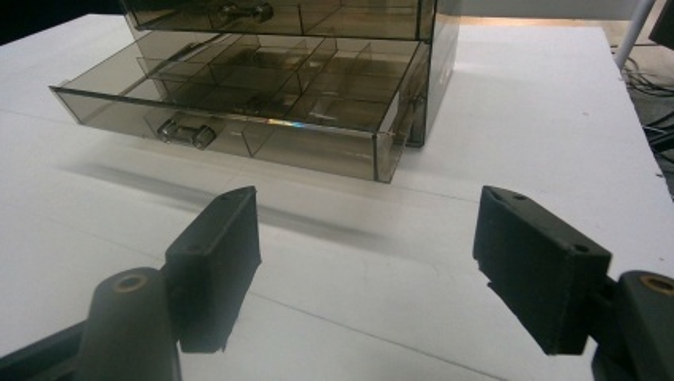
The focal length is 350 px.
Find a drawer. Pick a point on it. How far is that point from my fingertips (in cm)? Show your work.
Where the fingertips would meet: pixel (363, 210), depth: about 11.2 cm
Drawer: pixel (301, 100), depth: about 24.9 cm
Ahead = object depth - fingertip depth = 24.9 - 11.2 = 13.7 cm
Right of the fingertips: about -3.4 cm
Down from the fingertips: about -7.1 cm
Straight-line distance = sqrt(ahead^2 + right^2 + down^2) = sqrt(13.7^2 + (-3.4)^2 + (-7.1)^2) = 15.8 cm
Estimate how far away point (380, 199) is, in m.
0.205
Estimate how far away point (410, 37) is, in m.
0.192
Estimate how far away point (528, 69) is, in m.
0.306
